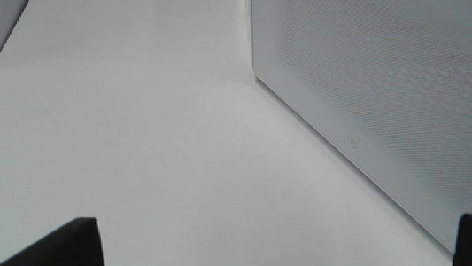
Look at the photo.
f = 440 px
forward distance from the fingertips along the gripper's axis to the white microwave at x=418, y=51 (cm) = 18.3
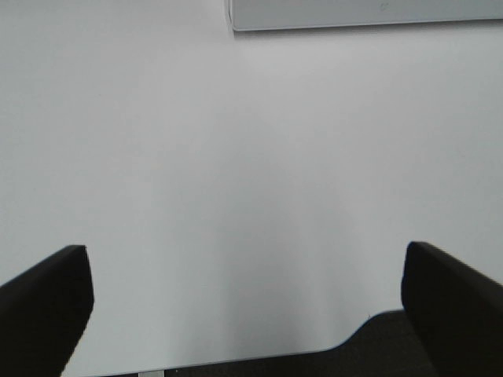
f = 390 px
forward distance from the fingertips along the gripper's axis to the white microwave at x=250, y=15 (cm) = 34.5
